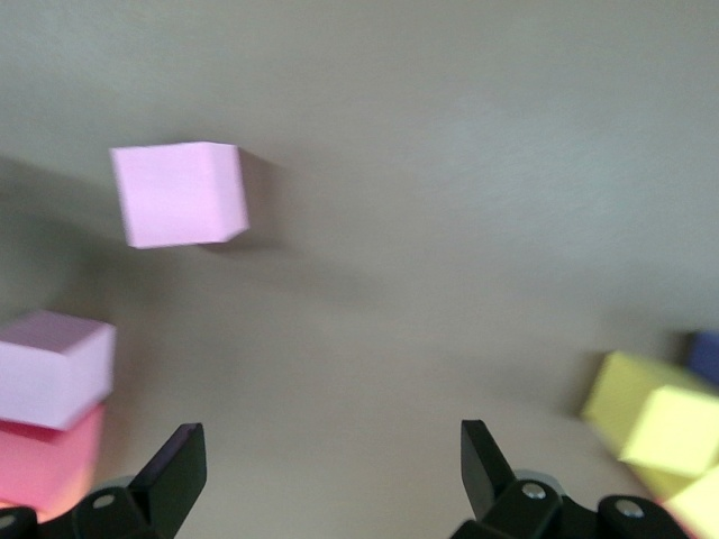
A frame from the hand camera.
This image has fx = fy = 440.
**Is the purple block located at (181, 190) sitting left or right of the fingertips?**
Should be left.

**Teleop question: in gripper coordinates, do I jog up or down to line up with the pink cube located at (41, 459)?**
In the tool frame, pointing straight at the pink cube located at (41, 459) requires the gripper to move down.

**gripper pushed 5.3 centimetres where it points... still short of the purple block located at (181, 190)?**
yes

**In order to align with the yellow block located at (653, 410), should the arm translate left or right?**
Right for the yellow block located at (653, 410).

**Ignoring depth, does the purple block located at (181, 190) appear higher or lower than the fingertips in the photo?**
In the photo, the purple block located at (181, 190) appears higher than the fingertips.

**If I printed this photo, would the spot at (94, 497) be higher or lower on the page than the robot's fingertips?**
In the photo, the spot at (94, 497) appears lower than the robot's fingertips.

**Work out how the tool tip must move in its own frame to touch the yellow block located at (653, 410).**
You'd move 21.7 centimetres right, 5.4 centimetres down and 13.2 centimetres forward.

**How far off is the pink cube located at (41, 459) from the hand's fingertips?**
Around 28.8 centimetres, I'd say.

